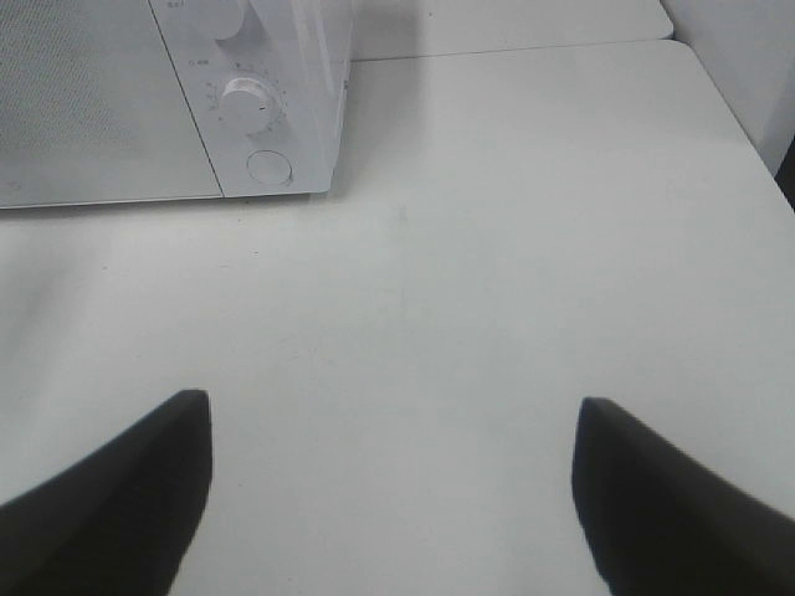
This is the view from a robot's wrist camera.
The horizontal offset in the image from the tool tip to the timer knob at (250, 102) is 4 inches to the left.
The timer knob at (250, 102) lies at roughly 17 inches from the camera.
To point straight at the timer knob at (250, 102), the robot's hand shifts in its camera picture up.
